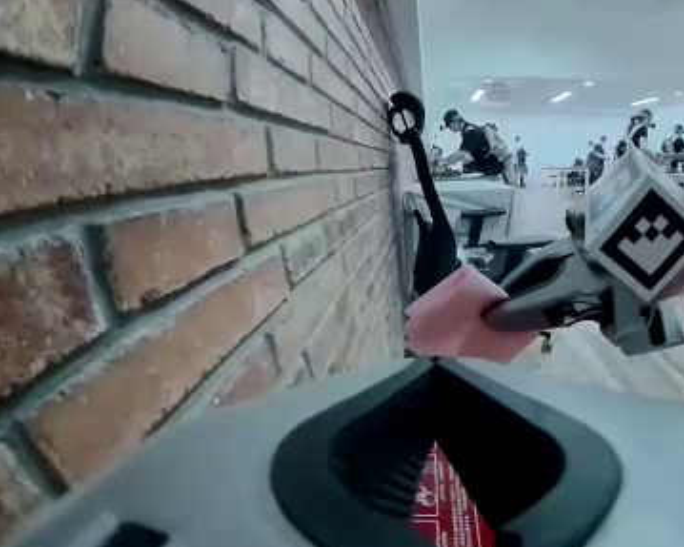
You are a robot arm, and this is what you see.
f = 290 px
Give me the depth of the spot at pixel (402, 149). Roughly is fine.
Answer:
About 139 centimeters.
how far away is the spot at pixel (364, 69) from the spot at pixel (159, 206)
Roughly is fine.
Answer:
About 69 centimeters.
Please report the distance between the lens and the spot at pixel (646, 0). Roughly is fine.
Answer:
About 116 centimeters.
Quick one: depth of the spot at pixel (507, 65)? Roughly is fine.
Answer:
About 271 centimeters.
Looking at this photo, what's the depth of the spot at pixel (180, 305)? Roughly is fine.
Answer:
About 18 centimeters.
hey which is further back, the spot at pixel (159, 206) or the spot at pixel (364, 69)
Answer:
The spot at pixel (364, 69).
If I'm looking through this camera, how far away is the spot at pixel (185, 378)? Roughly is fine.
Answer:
About 18 centimeters.
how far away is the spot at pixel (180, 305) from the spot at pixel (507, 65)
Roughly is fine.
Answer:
About 430 centimeters.
